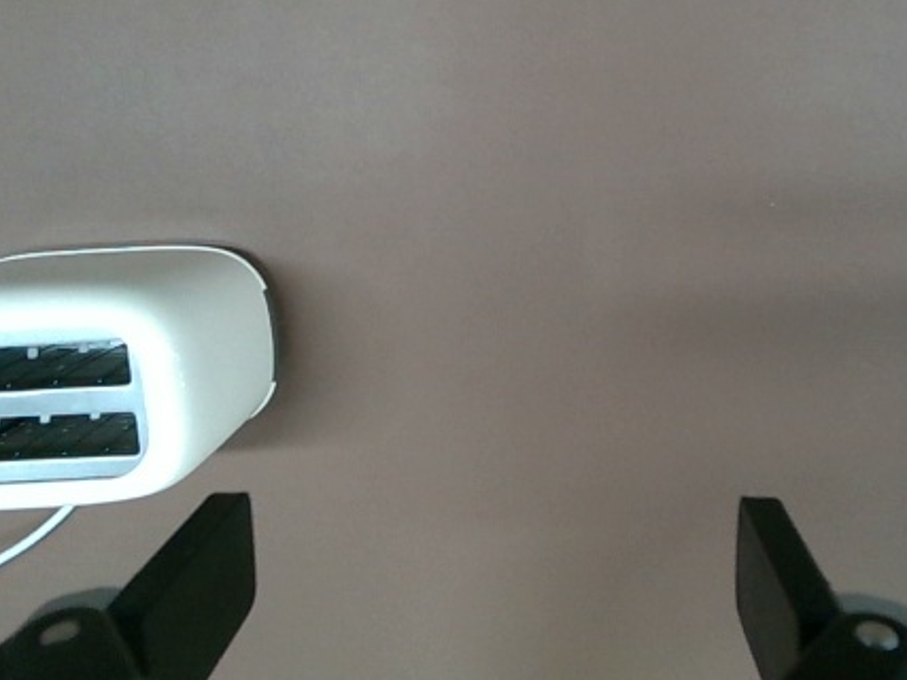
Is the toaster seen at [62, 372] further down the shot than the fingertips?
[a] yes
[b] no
b
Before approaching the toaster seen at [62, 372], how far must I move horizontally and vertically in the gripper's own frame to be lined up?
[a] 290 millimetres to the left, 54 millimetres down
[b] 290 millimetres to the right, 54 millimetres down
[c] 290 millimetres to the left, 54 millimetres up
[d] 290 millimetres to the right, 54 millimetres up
a
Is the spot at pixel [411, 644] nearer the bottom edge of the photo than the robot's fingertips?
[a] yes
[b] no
a
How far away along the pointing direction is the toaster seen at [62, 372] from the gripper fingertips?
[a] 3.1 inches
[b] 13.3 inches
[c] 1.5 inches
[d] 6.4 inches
b
